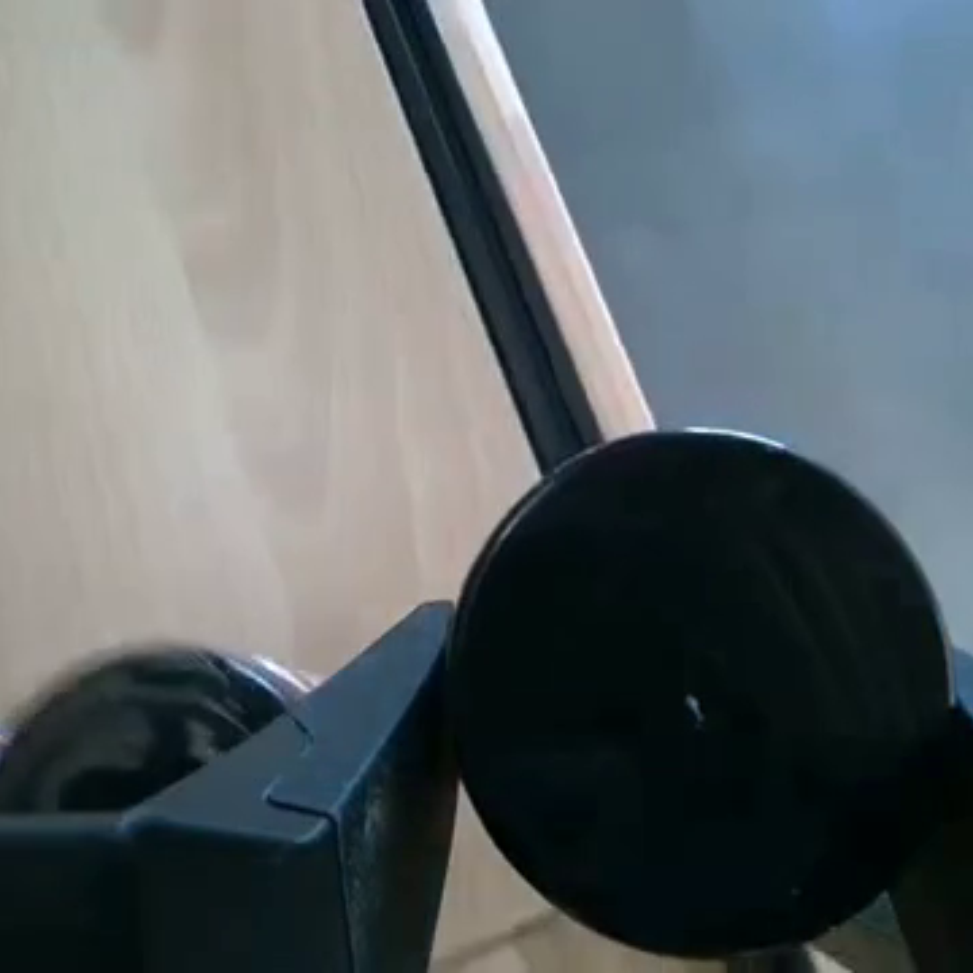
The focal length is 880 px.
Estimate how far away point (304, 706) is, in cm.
7.6
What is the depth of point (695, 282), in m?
1.223
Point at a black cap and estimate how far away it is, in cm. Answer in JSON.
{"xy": [701, 658], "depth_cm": 7.9}
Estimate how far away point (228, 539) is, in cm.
21.6
